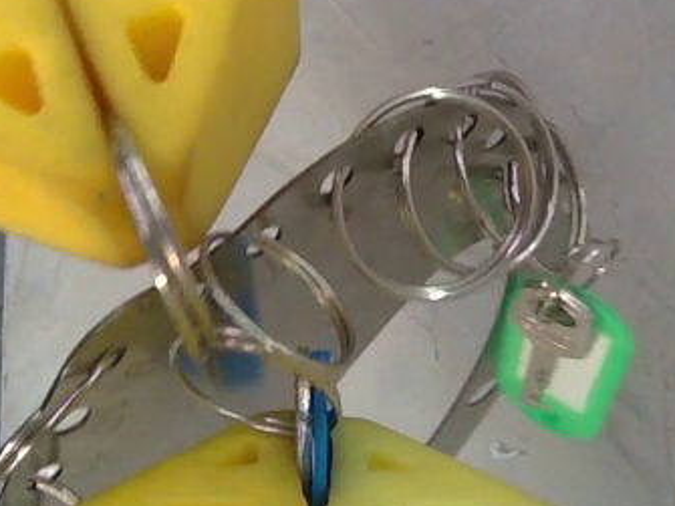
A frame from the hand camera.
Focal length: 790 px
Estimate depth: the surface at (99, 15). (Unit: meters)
It's roughly 0.063 m from the lens.
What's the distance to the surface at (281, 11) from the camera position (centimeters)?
Maybe 7.3 cm.
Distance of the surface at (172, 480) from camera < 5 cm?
No
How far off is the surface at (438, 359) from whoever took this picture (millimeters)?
Roughly 283 mm.
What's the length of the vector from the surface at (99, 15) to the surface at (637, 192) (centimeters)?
approx 28.9 cm
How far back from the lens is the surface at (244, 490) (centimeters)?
Looks like 7.6 cm.
